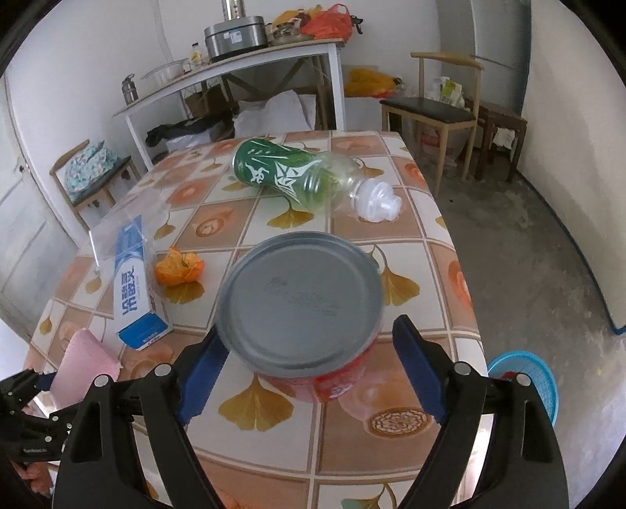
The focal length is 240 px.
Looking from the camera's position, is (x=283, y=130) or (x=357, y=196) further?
(x=283, y=130)

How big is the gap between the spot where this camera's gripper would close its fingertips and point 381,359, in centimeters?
6.1

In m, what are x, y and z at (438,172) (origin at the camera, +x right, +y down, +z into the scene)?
(0.570, -0.379, 0.911)

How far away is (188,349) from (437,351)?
0.320 ft

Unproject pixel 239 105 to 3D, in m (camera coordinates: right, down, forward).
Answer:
(-0.456, -0.991, 1.291)

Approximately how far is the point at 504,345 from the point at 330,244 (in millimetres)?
769

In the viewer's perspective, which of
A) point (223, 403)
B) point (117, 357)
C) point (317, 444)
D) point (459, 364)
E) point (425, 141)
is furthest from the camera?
point (425, 141)

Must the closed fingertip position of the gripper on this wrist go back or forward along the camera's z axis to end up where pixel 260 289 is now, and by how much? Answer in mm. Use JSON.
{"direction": "back", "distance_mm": 39}

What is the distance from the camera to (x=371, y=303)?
0.081m

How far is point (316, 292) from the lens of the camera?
0.086 meters

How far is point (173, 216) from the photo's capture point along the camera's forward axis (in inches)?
12.67

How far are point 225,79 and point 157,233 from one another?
80.18 inches

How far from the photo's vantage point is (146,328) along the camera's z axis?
164mm

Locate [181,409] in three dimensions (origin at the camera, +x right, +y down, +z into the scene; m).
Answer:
(-0.041, 0.048, 0.057)

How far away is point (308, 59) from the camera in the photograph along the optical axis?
50.36 inches

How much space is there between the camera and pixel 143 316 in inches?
6.22

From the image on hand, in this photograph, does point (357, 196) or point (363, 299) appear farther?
point (357, 196)

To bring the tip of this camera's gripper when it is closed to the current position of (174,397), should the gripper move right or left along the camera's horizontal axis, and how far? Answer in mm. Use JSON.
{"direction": "left", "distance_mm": 46}

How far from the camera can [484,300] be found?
637mm

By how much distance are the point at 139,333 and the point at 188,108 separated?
1901 mm

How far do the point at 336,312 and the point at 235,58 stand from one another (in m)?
1.007

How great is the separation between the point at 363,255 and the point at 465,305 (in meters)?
0.143

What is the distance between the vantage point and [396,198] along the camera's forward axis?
19.9 centimetres

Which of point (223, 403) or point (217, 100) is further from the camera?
point (217, 100)

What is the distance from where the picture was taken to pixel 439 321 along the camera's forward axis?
6.30 inches

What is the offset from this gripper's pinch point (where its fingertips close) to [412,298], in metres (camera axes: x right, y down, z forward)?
(0.080, -0.004, 0.048)

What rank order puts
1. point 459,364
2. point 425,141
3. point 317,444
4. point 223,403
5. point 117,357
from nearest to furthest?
point 459,364
point 317,444
point 223,403
point 117,357
point 425,141
